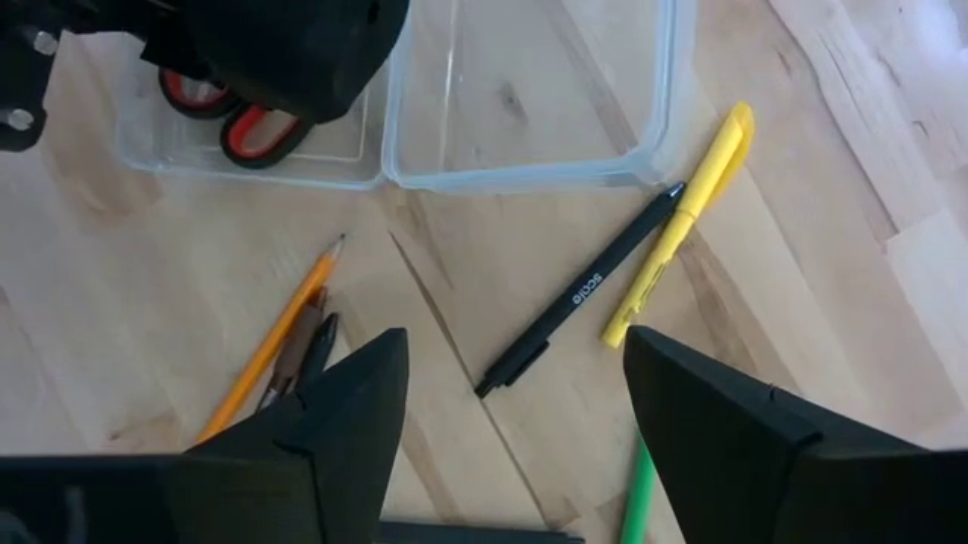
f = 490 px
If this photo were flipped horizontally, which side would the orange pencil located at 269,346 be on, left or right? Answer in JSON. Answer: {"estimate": "right"}
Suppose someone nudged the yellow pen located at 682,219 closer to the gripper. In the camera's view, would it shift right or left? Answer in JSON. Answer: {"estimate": "left"}
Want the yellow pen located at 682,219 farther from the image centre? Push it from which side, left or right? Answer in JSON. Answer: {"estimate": "left"}
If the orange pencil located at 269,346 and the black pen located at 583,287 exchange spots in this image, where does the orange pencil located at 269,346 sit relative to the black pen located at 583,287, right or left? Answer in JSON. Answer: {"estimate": "right"}
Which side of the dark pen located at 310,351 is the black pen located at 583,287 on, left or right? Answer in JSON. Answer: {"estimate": "right"}
